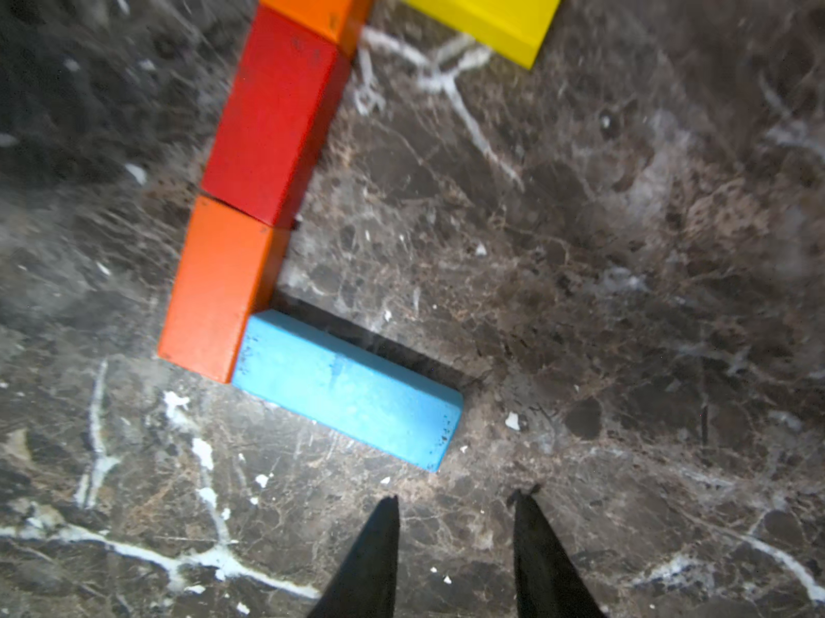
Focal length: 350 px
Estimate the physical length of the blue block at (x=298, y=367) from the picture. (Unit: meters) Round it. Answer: 0.09 meters
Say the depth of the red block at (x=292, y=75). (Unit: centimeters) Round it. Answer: 12 centimeters
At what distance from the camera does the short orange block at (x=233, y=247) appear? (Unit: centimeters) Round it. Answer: 13 centimeters
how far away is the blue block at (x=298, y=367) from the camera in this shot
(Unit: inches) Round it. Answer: 5 inches
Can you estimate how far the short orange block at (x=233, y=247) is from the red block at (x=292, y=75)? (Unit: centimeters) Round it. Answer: 6 centimeters
